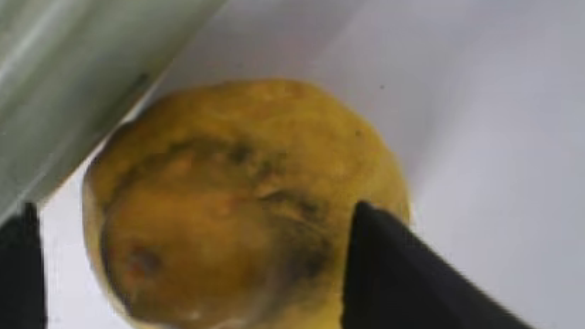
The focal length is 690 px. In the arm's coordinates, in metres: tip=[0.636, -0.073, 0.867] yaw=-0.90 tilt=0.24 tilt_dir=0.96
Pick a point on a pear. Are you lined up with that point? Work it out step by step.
Pear: at (240, 233)
Spot straight below the gripper: (194, 255)
Error right in the image ≈ 0.008 m
Error up in the image ≈ 0.004 m
Image right, in the arm's axes = (cos(yaw), sin(yaw)) = (cos(-0.90), sin(-0.90)) = (0.622, -0.783)
Image up, in the arm's axes = (-sin(yaw), cos(yaw)) = (0.783, 0.622)
Move = error right × image right + error up × image up = 0.008 × (0.622, -0.783) + 0.004 × (0.783, 0.622) = (0.008, -0.004) m
Target = tip + move = (0.636, -0.073) + (0.008, -0.004) = (0.644, -0.077) m
Length of the move = √(0.008² + (-0.004)²) = 0.009 m
Lined up (within 0.02 m)? 0.009 < 0.02, so yes
